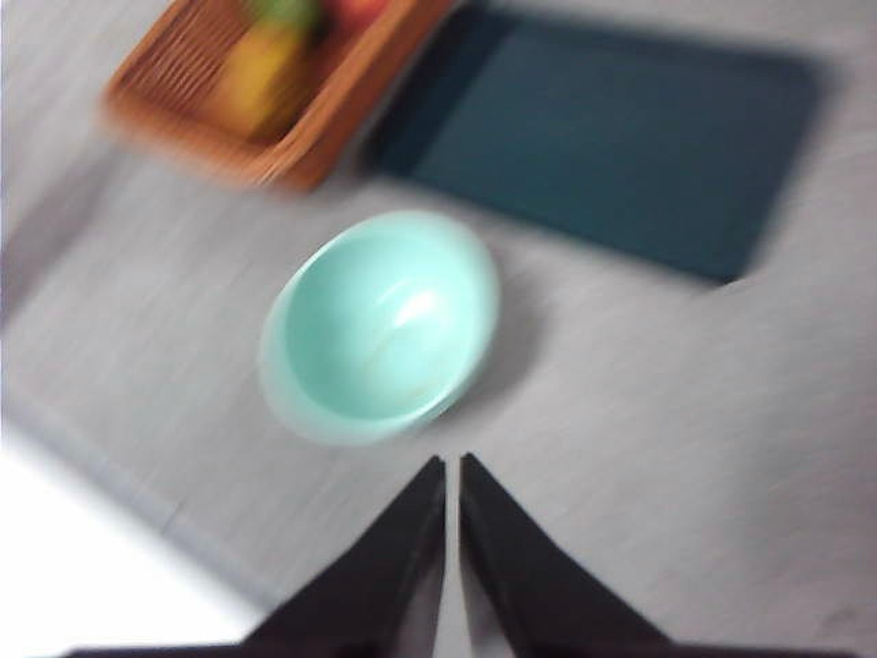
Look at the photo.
What's the distance from my viewpoint to the basket? Measure in cm. No need to be exact. Just the number.
41
Tell me how far into the scene the plate sits, measured from the camera. Measure in cm. No need to be exact. Just the number.
40
Depth estimate for the bowl, please. Measure in cm. No need to be exact. Just the number.
38
Can u tell how long the bowl is
Measure in cm. No need to be exact. Just the number.
17
